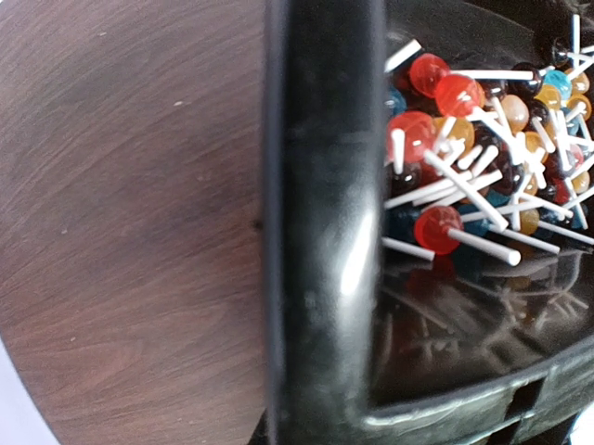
<question>Is it pixel 511,179 or pixel 244,231 that's farther from the camera?</question>
<answer>pixel 244,231</answer>
<question>Report the depth value at pixel 61,140. Give it in cm. A rough figure will do.</question>
<answer>19</answer>
<question>Work out how far pixel 122,255 is from the camera's viewpoint. Give it in cm. A rough figure will do.</question>
<answer>19</answer>
<question>Tell me how far it is between pixel 511,179 and pixel 252,302. Give it in cm. A rough figure will do.</question>
<answer>17</answer>
<question>depth of pixel 252,302
Give it in cm. A rough figure will do.</question>
<answer>19</answer>
